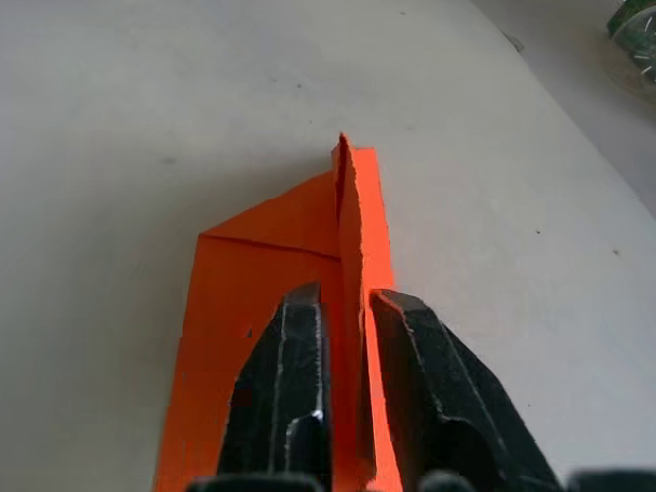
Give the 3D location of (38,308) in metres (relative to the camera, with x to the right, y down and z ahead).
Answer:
(-0.078, 0.017, 0.112)

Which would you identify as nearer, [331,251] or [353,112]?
[331,251]

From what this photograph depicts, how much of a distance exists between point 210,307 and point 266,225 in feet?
0.120

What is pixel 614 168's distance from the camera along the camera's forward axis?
0.268 metres

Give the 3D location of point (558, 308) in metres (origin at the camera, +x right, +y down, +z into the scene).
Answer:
(0.102, 0.028, 0.187)

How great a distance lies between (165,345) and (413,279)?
9.3 cm

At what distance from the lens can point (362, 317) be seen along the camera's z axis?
0.327 feet

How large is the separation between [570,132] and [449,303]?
0.182 meters

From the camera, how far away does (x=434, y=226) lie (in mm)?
192

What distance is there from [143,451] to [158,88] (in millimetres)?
144

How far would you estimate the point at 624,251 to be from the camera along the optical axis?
23.0cm

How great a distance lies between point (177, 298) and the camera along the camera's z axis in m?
0.127

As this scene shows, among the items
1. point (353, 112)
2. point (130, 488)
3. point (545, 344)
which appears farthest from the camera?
point (353, 112)

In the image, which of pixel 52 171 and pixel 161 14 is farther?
pixel 161 14

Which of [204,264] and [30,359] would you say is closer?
[30,359]

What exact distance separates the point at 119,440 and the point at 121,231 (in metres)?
0.063

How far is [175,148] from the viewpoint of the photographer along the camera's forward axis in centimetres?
16.4

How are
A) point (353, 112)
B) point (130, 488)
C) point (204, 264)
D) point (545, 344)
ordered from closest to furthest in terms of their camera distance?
1. point (130, 488)
2. point (204, 264)
3. point (545, 344)
4. point (353, 112)

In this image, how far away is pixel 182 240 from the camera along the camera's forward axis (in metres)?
0.138

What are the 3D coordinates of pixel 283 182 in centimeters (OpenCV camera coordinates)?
(-1.8, -2.5, 16.9)

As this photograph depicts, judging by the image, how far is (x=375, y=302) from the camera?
0.094m

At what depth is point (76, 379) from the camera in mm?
105

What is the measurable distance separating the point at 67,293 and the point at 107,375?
27 millimetres
